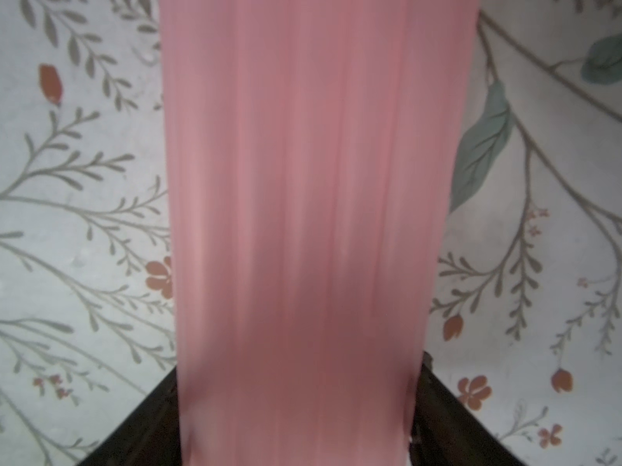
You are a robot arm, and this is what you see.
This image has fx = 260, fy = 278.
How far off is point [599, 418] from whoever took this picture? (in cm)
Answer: Around 12.4 cm.
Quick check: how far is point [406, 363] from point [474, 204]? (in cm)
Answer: Best guess: 5.7 cm.
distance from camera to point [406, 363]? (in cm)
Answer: Around 8.7 cm.
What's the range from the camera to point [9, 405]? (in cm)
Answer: It's 9.3 cm away.
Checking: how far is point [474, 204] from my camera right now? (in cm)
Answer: Depth: 9.6 cm.
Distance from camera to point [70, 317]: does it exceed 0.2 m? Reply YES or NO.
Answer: NO.
